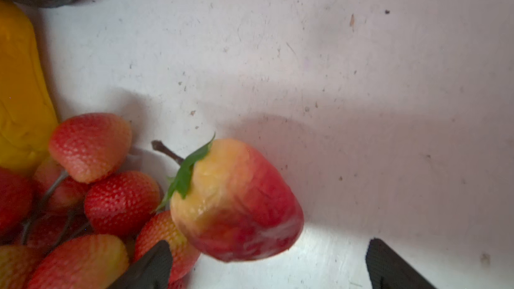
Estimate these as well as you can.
### After img = np.fliplr(img), which side of the berries at 120,201 is the red-yellow apple at 237,201 on, left or right?
Left

### From the camera's view, which of right or left makes the statement 'the red-yellow apple at 237,201 lies to the ___ of the berries at 120,201' true?
Right

